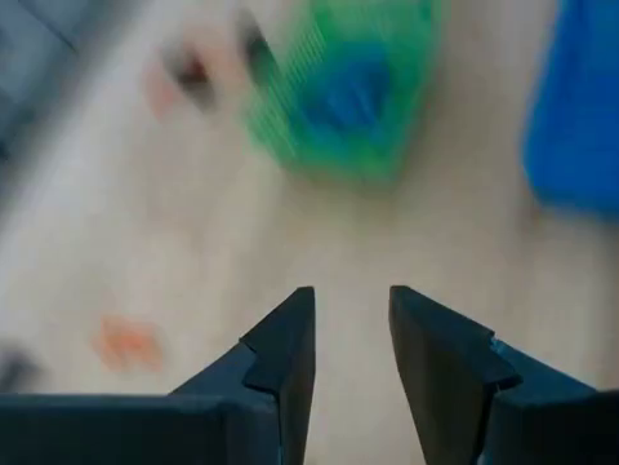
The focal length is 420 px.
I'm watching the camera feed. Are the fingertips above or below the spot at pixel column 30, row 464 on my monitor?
above
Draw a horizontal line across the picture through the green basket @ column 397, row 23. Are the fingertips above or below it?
below
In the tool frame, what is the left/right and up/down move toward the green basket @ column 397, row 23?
5.9 cm right / 10.2 cm up
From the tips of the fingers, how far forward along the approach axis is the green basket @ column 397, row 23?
27.6 cm
